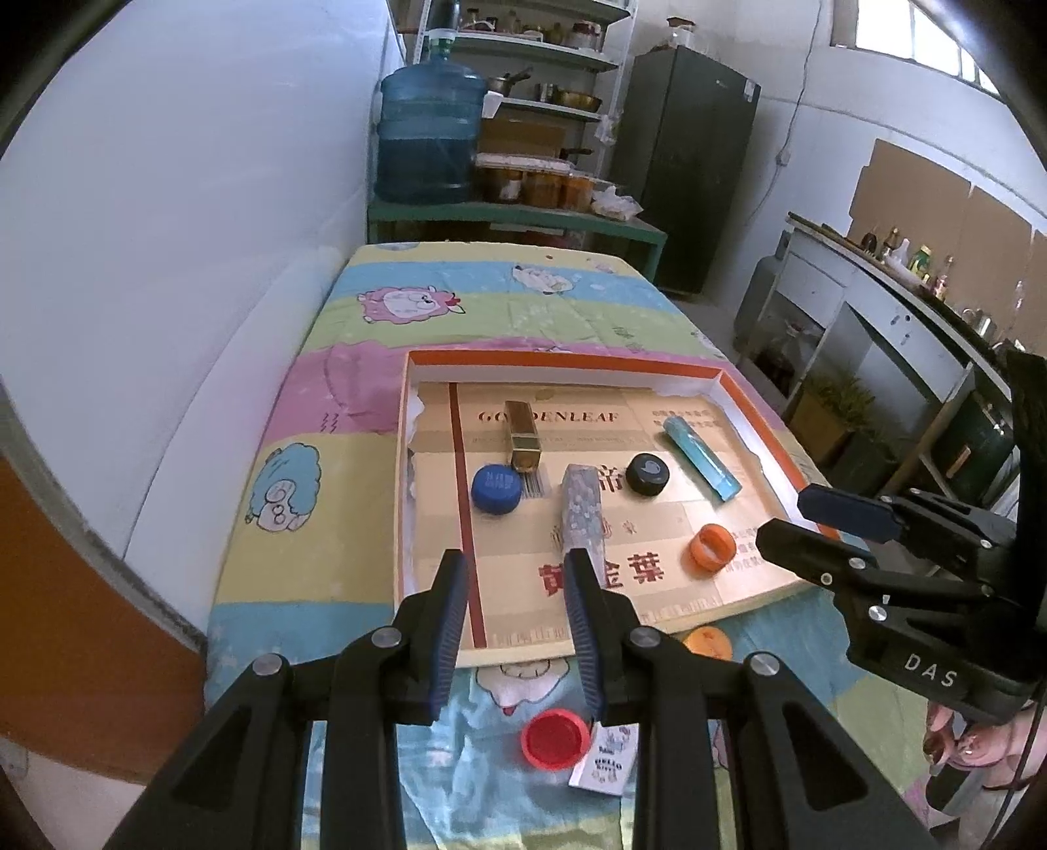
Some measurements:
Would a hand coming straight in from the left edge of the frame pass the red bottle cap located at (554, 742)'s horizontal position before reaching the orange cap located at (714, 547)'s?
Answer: yes
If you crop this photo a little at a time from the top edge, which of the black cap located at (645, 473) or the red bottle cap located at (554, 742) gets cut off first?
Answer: the black cap
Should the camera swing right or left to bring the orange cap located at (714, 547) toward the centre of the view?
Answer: right
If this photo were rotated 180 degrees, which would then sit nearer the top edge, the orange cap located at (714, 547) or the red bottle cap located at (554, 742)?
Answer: the red bottle cap
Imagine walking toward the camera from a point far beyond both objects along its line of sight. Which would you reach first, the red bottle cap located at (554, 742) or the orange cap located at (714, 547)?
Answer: the orange cap
